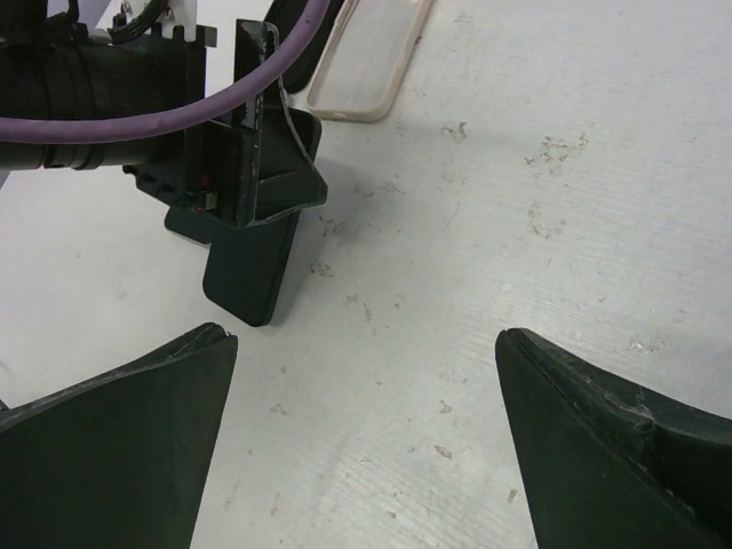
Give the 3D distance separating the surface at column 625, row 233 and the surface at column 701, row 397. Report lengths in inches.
3.6 in.
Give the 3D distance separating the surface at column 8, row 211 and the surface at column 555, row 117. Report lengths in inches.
22.9 in.
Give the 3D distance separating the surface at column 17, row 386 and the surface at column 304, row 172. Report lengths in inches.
14.3 in.
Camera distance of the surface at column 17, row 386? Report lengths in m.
0.456 m.
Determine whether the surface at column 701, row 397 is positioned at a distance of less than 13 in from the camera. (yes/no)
Yes.
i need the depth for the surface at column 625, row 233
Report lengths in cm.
27.3 cm.
